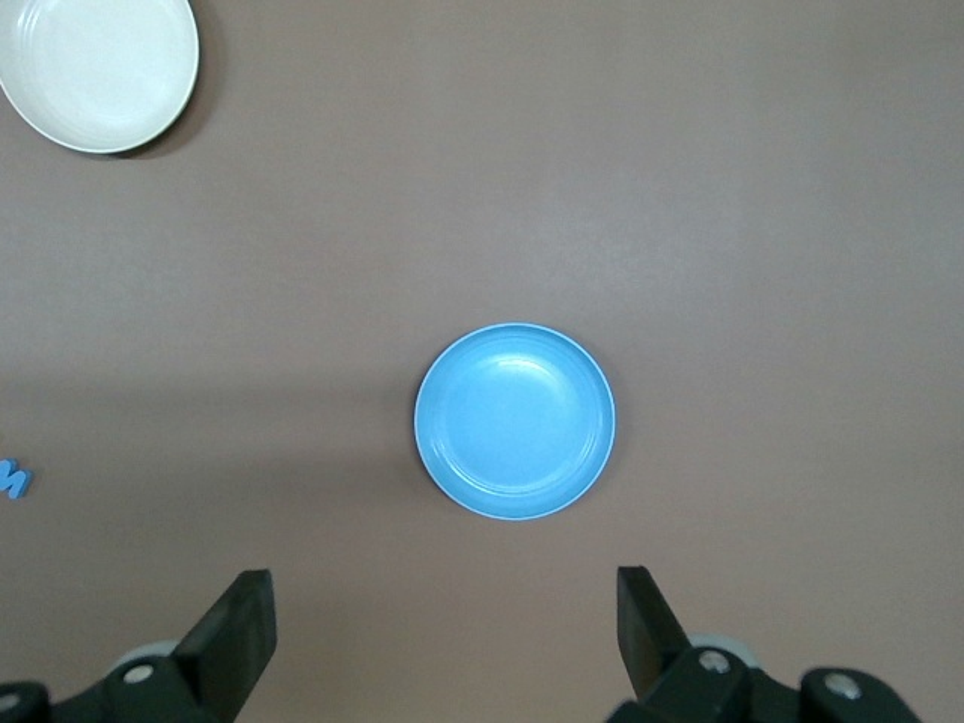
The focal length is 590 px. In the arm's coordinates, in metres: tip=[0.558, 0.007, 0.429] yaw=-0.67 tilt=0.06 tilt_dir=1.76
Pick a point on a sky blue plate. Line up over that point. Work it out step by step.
Sky blue plate: pixel (514, 407)
Going straight down, the gripper lands at: (488, 389)
Gap right in the picture ≈ 0.026 m
Gap up in the picture ≈ -0.018 m
Picture right, in the arm's axes = (cos(yaw), sin(yaw)) = (cos(-0.67), sin(-0.67)) = (0.784, -0.621)
Picture up, in the arm's axes = (-sin(yaw), cos(yaw)) = (0.621, 0.784)
Move = gap right × picture right + gap up × picture up = 0.026 × (0.784, -0.621) + (-0.018) × (0.621, 0.784) = (0.009, -0.030) m
Goal = tip + move = (0.558, 0.007) + (0.009, -0.030) = (0.567, -0.023) m
Length of the move = √(0.009² + (-0.030)²) = 0.031 m
Lined up to begin with (within 0.02 m)? 0.031 ≥ 0.02, so no
